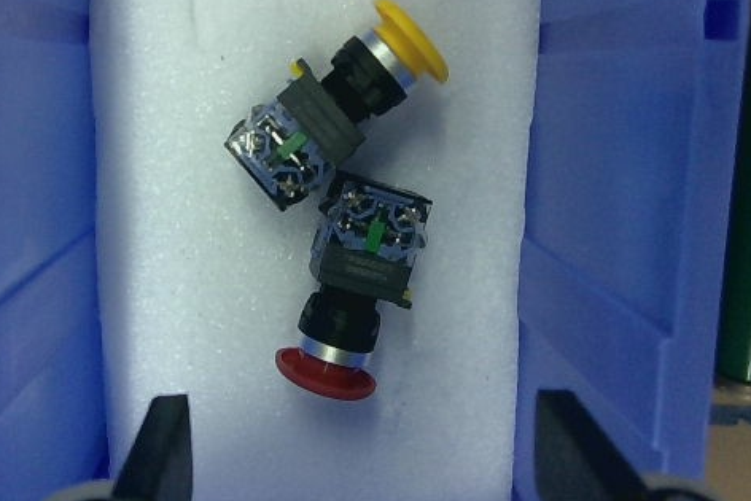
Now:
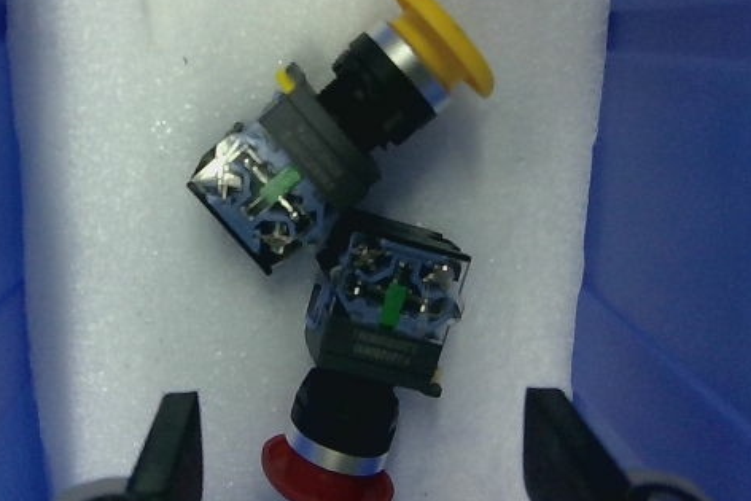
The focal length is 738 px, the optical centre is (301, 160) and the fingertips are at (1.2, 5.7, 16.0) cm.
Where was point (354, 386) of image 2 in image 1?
[346, 298]
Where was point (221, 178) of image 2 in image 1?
[249, 140]
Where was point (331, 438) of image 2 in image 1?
[330, 337]
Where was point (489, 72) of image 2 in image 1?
[444, 64]
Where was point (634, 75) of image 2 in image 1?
[557, 71]
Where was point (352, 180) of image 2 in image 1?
[343, 142]
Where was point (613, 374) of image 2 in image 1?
[551, 302]
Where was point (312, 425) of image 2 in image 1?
[315, 329]
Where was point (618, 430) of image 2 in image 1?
[556, 345]
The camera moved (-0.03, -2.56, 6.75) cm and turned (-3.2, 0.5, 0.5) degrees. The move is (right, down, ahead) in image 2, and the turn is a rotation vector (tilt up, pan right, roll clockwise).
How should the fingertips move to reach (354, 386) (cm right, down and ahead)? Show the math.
Same point in image 1: (346, 298)
Lens distortion: small
Without the rotation = (346, 298) rotated by (3.2, -0.5, -0.5) degrees = (340, 255)
Disparity in y = 255 - 386 = -131 px
Pixels from centre = 255 - 160 = 95 px
Depth = (focal length · move down - pixels from centre · move ahead) / disparity = (738 · (-2.56) - 95 · 6.75) / (-131) = (-1889.28 - 641.25) / (-131) = -2530.53 / (-131) = 19.3 cm
Right of the camera = (x - centre x) · depth / focal length = (354 - 301) · 19.3 / 738 = 1.4 cm
Down from the camera = (y - centre y) · depth / focal length = (386 - 160) · 19.3 / 738 = 5.9 cm
Offset = (right, down, depth) - fingertips = (1.4, 5.9, 19.3) - (1.2, 5.7, 16.0) = (0.2, 0.2, 3.3) cm
Would the fingertips close on that exact spot? no
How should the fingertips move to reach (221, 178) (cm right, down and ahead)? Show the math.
Same point in image 1: (249, 140)
Lens distortion: small
Without the rotation = (249, 140) rotated by (3.2, -0.5, -0.5) degrees = (242, 99)
Disparity in y = 99 - 178 = -79 px
Pixels from centre = 99 - 160 = -61 px
Depth = (focal length · move down - pixels from centre · move ahead) / disparity = (738 · (-2.56) - (-61) · 6.75) / (-79) = (-1889.28 - (-411.75)) / (-79) = -1477.53 / (-79) = 18.7 cm
Right of the camera = (x - centre x) · depth / focal length = (221 - 301) · 18.7 / 738 = -2.0 cm
Down from the camera = (y - centre y) · depth / focal length = (178 - 160) · 18.7 / 738 = 0.5 cm
Offset = (right, down, depth) - fingertips = (-2.0, 0.5, 18.7) - (1.2, 5.7, 16.0) = (-3.2, -5.2, 2.7) cm
Would the fingertips close on that exact spot? no
